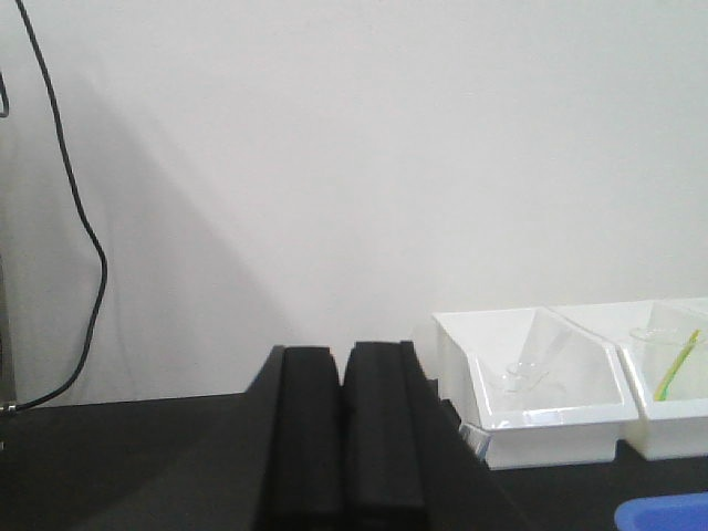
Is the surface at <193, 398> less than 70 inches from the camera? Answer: yes
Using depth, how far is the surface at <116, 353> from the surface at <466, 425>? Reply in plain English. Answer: roughly 19.9 inches
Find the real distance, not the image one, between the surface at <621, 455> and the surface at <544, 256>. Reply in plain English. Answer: Close to 12.4 inches.
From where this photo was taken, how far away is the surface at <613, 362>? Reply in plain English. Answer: Roughly 22.4 inches from the viewpoint.
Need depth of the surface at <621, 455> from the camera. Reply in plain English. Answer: That's 22.7 inches.
